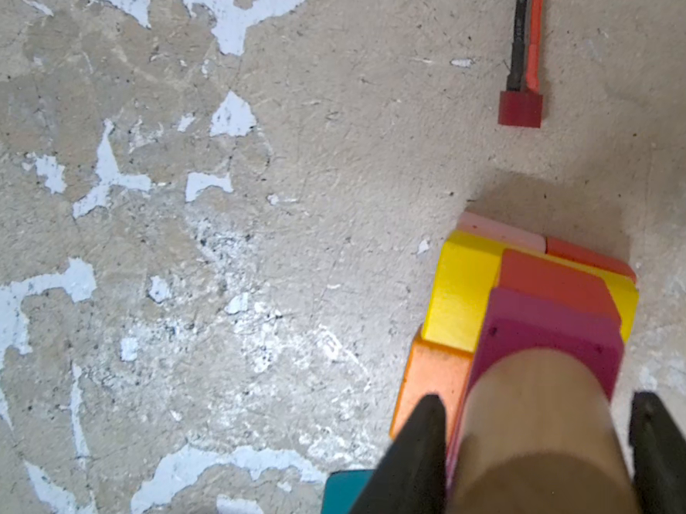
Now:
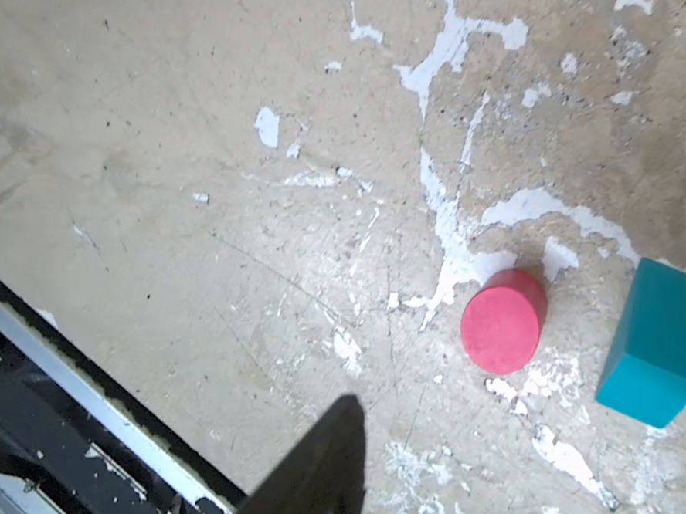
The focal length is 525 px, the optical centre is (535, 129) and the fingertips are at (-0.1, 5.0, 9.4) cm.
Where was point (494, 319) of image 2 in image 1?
out of view
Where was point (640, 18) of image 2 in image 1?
[223, 201]
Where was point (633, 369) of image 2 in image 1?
out of view
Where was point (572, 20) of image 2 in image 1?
[142, 234]
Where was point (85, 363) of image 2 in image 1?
out of view
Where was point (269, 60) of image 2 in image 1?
out of view
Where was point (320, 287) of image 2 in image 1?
out of view
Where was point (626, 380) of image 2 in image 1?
out of view
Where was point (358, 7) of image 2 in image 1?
out of view
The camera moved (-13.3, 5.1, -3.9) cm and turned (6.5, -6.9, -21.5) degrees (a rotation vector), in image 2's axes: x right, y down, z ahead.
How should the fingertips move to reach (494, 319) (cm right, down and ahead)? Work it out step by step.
Same point in image 1: out of view, so can't triangulate
Depth by eye ≈ 19.1 cm
Right of the camera ≈ -1.5 cm
Down from the camera ≈ 6.5 cm
From the fingertips = (right, down, depth) - fingertips = (-1.5, 6.5, 19.1) - (-0.1, 5.0, 9.4) = (-1.4, 1.5, 9.7) cm
Would closing now pinch that exact spot? no
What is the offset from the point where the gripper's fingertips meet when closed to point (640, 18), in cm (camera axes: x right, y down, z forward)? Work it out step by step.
Same point in image 1: (223, 201)
Lens distortion: small
Without the rotation = (223, 201) rotated by (-6.5, 6.9, 21.5) degrees = (285, 152)
Disparity in x = 285 - 640 = -355 px
Pixels from centre = 285 - 535 = -250 px
Depth = (focal length * move right - pixels from centre * move ahead) / disparity = (525 * (-13.3) - (-250) * (-3.9)) / (-355) = (-6982.5 - 975) / (-355) = -7957.5 / (-355) = 22.4 cm
Right of the camera ≈ 4.5 cm
Down from the camera ≈ -4.4 cm
From the fingertips = (right, down, depth) - fingertips = (4.5, -4.4, 22.4) - (-0.1, 5.0, 9.4) = (4.6, -9.4, 13.0) cm
Would closing now pinch that exact spot? no
